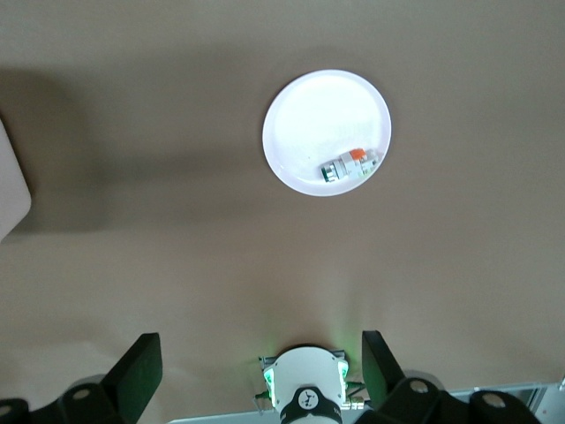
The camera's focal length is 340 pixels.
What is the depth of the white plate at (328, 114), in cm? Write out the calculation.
True size ≈ 18.4 cm
Opposite edges: (263, 132), (390, 132)
Apparent size = 390 − 263 = 127 px
Depth = focal length × true size ÷ apparent size = 340 × 18.4 ÷ 127 = 49.3 cm
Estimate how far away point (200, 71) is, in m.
0.455
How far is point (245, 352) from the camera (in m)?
0.740
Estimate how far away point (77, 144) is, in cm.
49.6
